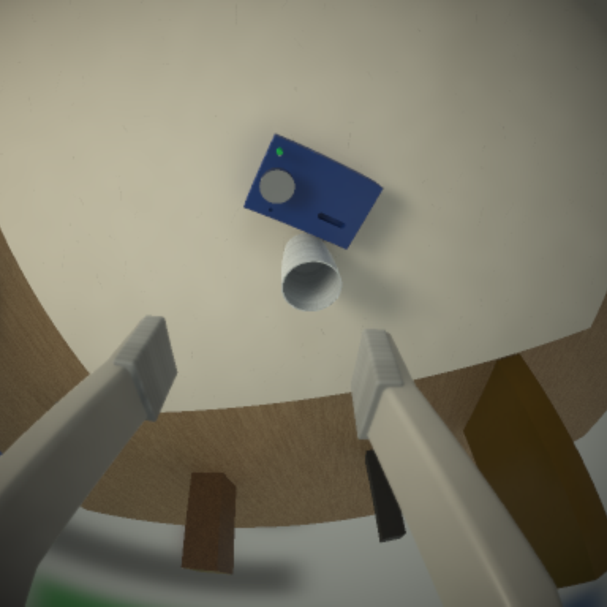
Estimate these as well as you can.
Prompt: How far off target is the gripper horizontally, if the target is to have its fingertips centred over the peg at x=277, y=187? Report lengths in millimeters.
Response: 10 mm

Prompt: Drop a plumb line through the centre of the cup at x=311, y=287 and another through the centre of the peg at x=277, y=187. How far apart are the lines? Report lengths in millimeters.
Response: 105 mm

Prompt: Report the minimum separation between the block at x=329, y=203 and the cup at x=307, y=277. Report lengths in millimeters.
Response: 6 mm

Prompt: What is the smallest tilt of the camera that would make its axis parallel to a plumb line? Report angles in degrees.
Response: 37°

